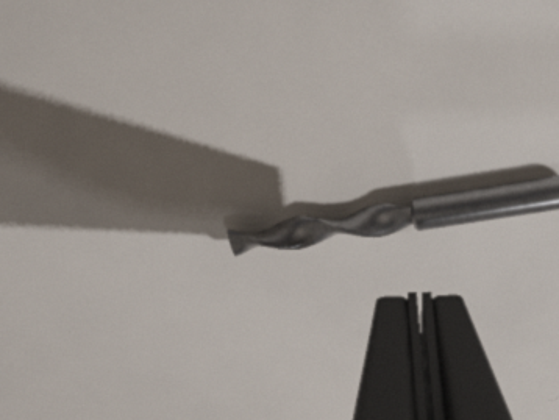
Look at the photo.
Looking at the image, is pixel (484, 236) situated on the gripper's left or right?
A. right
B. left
A
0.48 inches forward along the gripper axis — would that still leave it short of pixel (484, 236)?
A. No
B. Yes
B
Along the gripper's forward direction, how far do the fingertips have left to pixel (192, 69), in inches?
1 inch
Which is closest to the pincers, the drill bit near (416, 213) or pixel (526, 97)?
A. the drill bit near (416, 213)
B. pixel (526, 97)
A
